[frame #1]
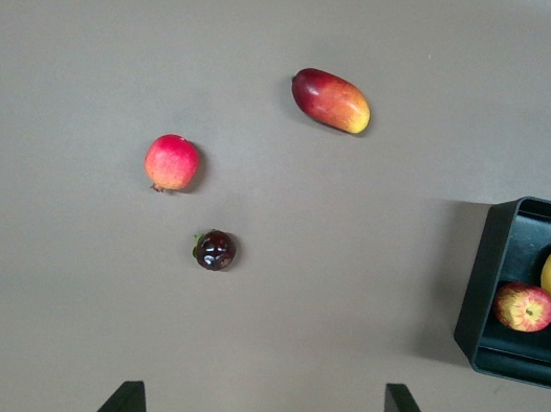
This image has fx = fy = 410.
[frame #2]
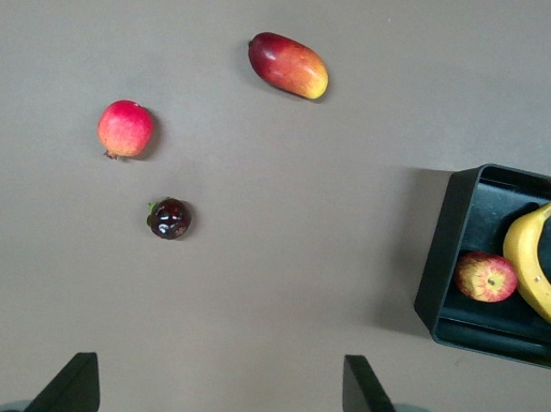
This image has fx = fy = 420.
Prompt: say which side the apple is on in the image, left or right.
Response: right

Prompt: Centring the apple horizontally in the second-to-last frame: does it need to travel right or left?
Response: left

